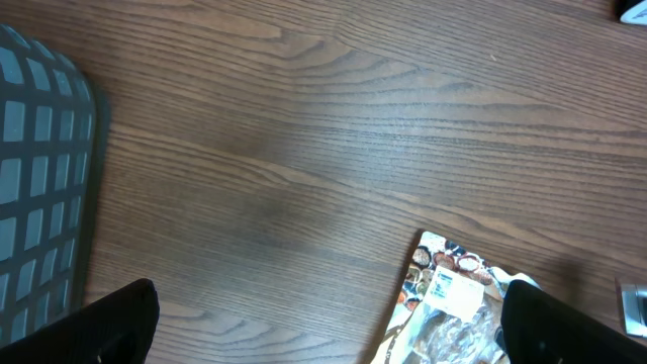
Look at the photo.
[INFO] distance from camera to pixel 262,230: 32.5 centimetres
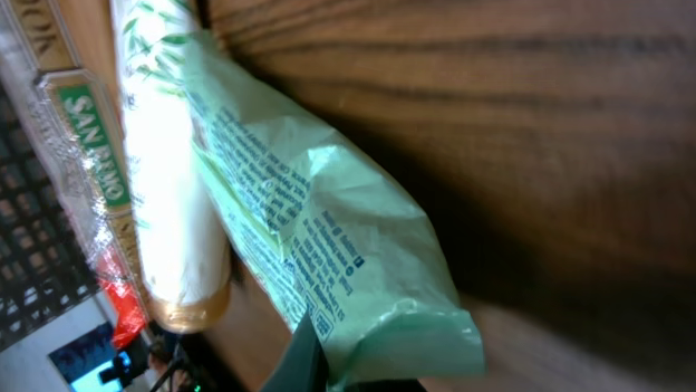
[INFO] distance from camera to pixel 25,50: 14.7 centimetres
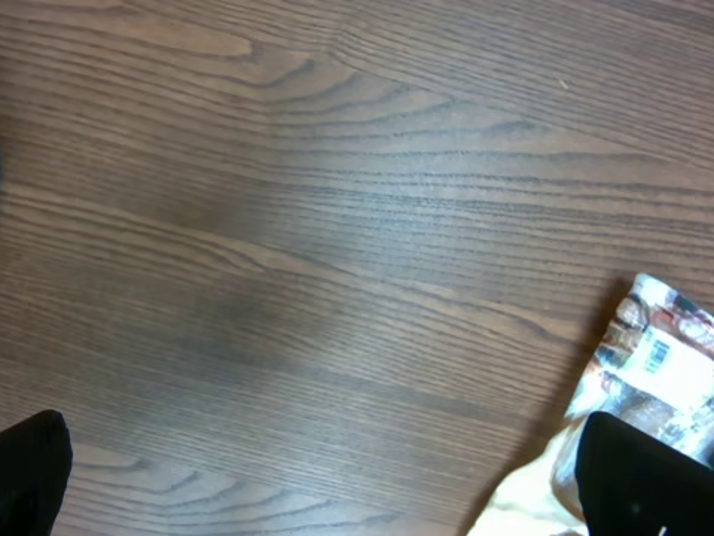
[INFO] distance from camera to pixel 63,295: 30.3 centimetres
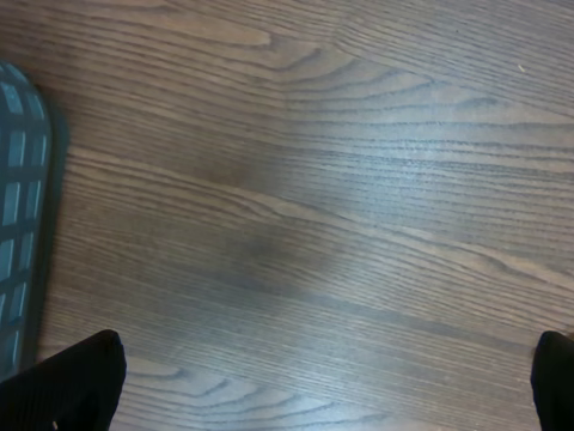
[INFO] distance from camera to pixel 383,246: 31.8 centimetres
